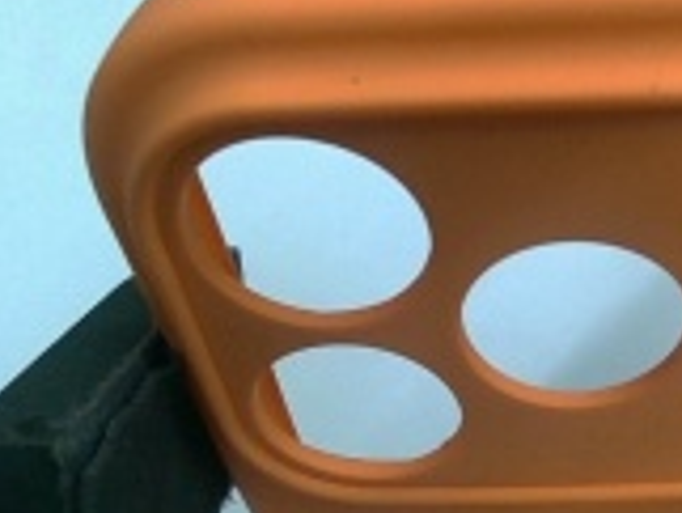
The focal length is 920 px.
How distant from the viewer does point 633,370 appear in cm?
26.4

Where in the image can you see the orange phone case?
(641, 375)

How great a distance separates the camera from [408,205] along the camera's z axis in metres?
0.298

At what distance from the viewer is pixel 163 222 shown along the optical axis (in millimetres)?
69

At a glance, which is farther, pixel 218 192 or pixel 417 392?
pixel 218 192

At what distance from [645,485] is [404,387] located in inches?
6.97

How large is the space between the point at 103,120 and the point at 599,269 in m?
0.244

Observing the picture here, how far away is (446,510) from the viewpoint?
0.085 meters

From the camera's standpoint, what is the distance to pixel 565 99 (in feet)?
0.176

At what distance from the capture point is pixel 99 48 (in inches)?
12.98

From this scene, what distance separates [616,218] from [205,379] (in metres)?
0.039

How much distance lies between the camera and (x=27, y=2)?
1.120 ft

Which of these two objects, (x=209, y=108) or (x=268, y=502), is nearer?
(x=209, y=108)

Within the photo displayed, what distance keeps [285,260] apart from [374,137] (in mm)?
221

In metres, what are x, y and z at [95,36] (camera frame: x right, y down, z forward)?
(-0.081, -0.075, 0.334)

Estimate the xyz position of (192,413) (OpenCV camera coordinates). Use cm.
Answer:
(-1.3, 1.4, 8.7)

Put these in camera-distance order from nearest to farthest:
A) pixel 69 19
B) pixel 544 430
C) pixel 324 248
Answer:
pixel 544 430 → pixel 324 248 → pixel 69 19

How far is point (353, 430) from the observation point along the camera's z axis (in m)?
0.246
